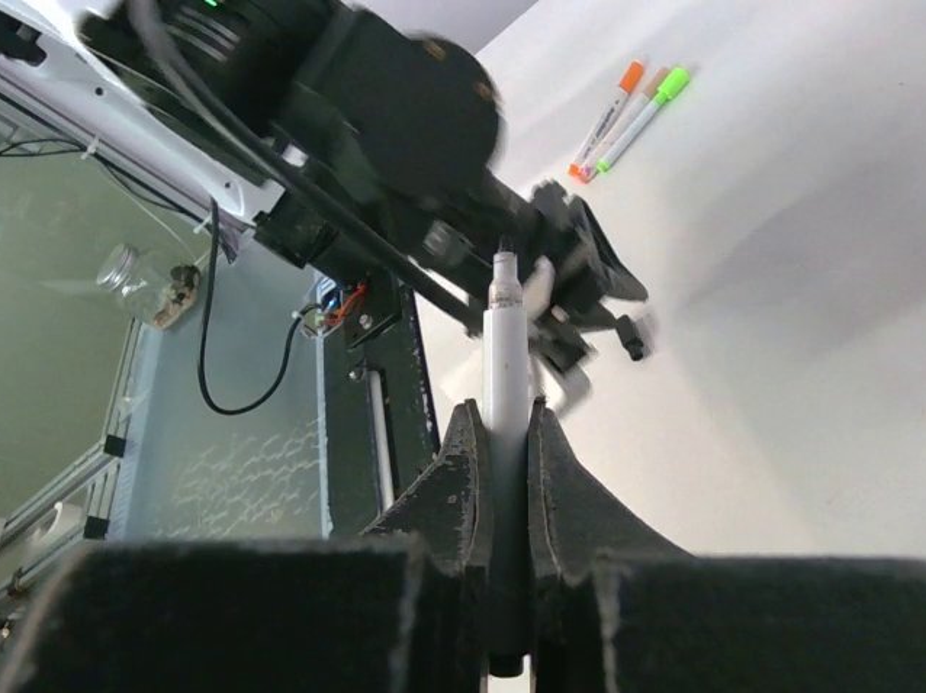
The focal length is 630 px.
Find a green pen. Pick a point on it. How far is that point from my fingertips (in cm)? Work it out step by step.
Where the fingertips would meet: pixel (513, 419), depth ≈ 14.9 cm
Green pen: pixel (671, 87), depth ≈ 52.0 cm
Forward = object depth − fingertip depth = 52.0 − 14.9 = 37.1 cm
Right of the fingertips ≈ 12.7 cm
Down from the fingertips ≈ -23.4 cm
Total distance = √(forward² + right² + down²) = √(37.1² + 12.7² + (-23.4)²) = 45.7 cm
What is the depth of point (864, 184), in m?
0.388
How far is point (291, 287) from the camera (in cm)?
76.8
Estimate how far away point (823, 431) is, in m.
0.336
